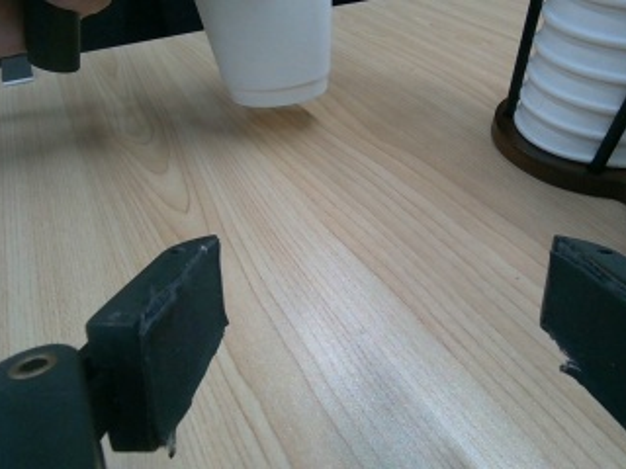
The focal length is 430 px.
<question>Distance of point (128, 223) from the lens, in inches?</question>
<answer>8.3 inches</answer>
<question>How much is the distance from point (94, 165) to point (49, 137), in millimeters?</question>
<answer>52 millimeters</answer>
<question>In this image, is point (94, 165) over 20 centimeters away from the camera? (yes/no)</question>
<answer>yes</answer>
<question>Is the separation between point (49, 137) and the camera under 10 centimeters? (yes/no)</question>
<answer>no</answer>
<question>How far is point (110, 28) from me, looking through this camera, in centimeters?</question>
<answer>100.7 centimeters</answer>
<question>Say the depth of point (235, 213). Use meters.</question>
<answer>0.213 meters</answer>
